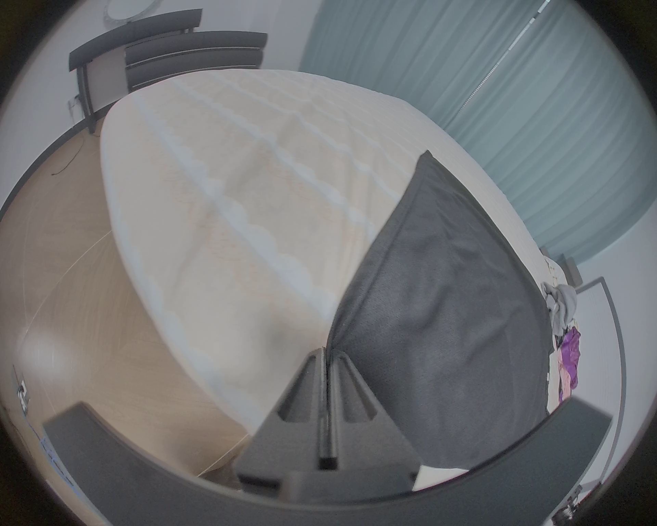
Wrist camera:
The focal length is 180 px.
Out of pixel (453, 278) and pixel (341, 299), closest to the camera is pixel (341, 299).
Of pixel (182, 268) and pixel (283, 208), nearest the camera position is pixel (182, 268).
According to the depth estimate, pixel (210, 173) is 114 mm from the camera.
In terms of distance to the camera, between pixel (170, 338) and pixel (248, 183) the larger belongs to pixel (248, 183).
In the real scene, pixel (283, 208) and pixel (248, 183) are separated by 36 mm, point to point.
